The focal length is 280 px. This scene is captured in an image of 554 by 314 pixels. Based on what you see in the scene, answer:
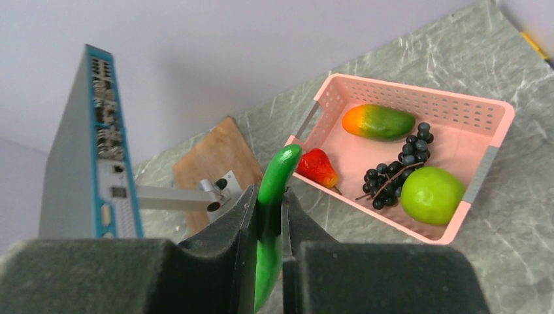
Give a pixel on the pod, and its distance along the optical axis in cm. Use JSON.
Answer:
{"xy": [276, 180], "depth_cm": 10.8}

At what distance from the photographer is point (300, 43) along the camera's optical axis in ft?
1.980

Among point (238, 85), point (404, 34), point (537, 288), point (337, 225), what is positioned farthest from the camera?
point (238, 85)

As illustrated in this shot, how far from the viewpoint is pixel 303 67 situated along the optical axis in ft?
2.149

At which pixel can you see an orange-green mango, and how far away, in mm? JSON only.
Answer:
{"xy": [379, 122], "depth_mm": 478}

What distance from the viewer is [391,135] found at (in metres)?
0.472

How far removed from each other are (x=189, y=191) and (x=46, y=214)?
22.8cm

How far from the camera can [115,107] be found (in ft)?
1.317

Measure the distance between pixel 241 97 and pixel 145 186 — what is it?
34.0 cm

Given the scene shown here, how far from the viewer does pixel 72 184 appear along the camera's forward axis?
0.358 m

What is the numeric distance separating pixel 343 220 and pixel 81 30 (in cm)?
60.6

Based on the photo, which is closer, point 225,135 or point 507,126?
point 507,126

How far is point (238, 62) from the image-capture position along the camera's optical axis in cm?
63.3

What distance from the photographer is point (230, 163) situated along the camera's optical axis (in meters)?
0.676

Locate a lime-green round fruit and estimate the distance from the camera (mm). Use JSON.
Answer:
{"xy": [432, 194], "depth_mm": 363}

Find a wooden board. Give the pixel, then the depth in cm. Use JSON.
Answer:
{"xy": [212, 167], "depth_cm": 70.3}

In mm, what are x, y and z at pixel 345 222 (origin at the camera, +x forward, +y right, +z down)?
(483, 108, 114)

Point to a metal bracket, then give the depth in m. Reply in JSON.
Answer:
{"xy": [171, 196], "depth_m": 0.495}

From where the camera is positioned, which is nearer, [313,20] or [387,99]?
[387,99]

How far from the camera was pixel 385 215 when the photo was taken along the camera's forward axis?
44.9 cm

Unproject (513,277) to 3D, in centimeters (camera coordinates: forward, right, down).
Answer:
(34.4, 28.4, 14.9)

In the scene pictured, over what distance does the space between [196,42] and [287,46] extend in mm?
188
